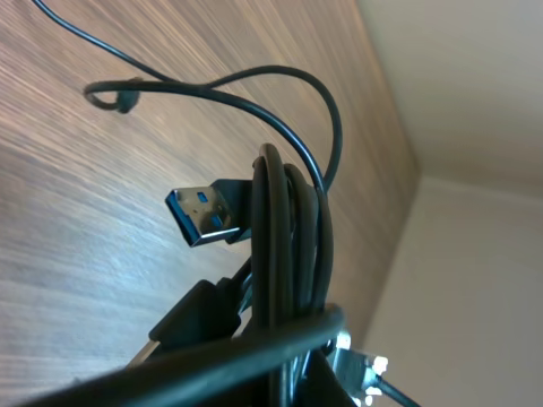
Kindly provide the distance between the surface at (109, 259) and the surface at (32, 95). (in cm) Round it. Roughly 13 cm.
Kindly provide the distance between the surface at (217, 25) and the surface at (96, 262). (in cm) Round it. Roughly 23 cm.
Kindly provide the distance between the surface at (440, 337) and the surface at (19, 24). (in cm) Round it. Roughly 90 cm.
